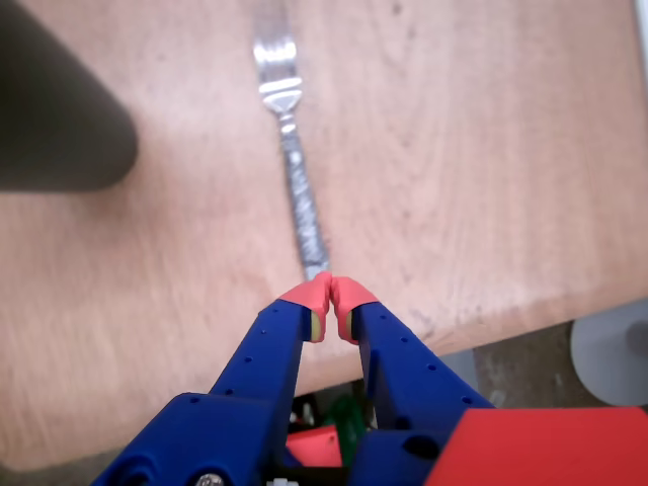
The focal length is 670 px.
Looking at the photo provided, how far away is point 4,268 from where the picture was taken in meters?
0.30

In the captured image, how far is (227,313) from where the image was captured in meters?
0.32

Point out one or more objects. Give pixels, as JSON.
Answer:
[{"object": "glass", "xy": [56, 122]}, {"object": "fork", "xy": [295, 163]}]
